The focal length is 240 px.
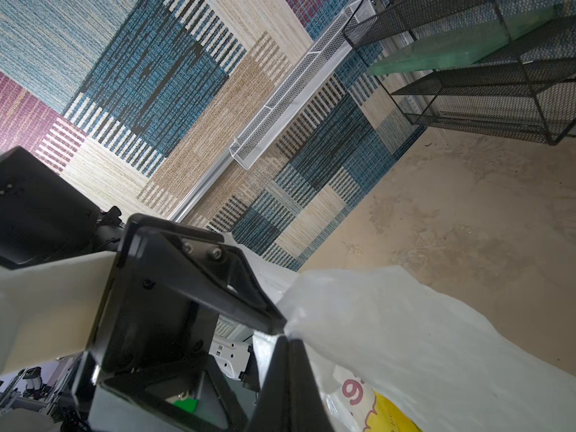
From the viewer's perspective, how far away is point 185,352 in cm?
15.2

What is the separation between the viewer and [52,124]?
555 millimetres

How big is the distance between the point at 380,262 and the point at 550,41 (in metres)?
0.472

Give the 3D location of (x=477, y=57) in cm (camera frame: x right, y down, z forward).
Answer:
(26.8, -21.0, 34.1)

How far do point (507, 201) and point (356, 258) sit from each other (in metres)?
0.334

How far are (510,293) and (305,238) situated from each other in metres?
0.550

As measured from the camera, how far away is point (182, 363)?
0.146 meters

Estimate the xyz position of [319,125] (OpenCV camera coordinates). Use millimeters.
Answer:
(91, -248, 709)

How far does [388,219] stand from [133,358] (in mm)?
632

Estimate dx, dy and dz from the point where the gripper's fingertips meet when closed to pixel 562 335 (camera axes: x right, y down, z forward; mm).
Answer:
(369, 100, 230)

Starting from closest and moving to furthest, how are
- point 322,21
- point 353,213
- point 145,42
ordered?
1. point 145,42
2. point 322,21
3. point 353,213

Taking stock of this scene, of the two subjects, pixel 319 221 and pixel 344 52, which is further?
pixel 319 221

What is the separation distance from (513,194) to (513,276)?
0.527 feet

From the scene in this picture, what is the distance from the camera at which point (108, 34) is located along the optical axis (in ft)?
1.701

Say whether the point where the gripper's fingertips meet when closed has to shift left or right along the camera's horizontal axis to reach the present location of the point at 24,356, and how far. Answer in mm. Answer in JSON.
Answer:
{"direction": "left", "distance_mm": 106}

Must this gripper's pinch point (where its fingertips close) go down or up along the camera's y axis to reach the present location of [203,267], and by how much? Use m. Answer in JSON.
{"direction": "up", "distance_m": 0.025}

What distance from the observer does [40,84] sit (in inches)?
20.63

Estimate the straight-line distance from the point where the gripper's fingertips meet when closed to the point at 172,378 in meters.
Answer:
0.077

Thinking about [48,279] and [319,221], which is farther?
[319,221]

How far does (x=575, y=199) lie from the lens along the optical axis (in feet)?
1.292

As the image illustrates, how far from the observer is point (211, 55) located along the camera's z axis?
0.579m

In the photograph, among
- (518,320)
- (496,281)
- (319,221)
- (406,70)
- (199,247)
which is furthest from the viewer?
(319,221)

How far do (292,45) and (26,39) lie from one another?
1.836 ft

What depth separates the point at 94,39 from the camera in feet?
1.696

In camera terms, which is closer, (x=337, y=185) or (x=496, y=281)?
(x=496, y=281)

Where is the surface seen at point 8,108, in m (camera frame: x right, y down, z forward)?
(-0.607, -0.218, 0.528)

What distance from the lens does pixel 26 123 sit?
0.545m
